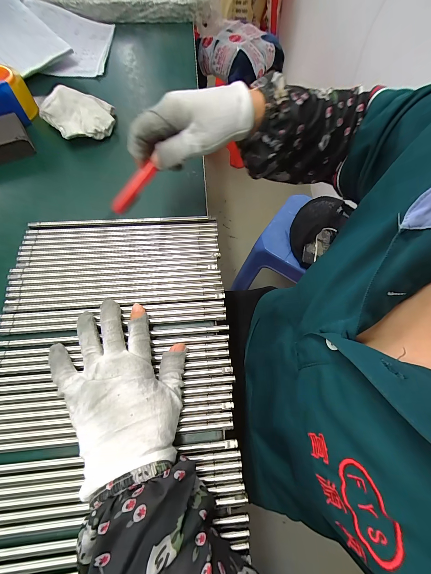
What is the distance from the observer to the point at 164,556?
13.7 centimetres

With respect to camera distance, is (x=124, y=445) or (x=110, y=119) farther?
(x=110, y=119)

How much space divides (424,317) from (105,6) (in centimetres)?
80.5

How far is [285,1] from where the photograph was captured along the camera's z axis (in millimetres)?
1544

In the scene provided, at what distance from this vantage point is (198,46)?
0.956 m

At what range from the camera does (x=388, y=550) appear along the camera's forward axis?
0.127m

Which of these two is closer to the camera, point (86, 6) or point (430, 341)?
point (430, 341)

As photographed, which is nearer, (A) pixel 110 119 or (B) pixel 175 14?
(A) pixel 110 119

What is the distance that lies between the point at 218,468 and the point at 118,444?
0.093 m

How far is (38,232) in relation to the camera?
0.304 meters

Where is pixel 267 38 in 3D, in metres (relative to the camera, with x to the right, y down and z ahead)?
(0.226, -1.089, 1.036)

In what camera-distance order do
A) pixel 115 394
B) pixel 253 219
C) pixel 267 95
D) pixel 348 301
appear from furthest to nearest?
pixel 253 219
pixel 267 95
pixel 115 394
pixel 348 301

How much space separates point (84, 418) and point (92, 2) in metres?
0.794

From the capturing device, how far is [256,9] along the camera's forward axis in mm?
1408

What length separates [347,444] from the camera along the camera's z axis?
0.147 meters

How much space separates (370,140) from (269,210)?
3.292 ft

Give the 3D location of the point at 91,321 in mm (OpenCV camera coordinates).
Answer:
(-131, 36, 249)

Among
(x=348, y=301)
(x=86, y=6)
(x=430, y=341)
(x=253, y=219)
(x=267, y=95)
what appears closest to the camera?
(x=430, y=341)

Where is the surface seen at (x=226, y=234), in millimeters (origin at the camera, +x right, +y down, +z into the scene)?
(56, -269, 1205)

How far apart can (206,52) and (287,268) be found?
0.986 meters

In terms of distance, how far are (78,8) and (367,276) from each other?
2.595ft

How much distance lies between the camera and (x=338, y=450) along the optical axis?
6.01 inches

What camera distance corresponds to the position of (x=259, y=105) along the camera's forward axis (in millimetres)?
233
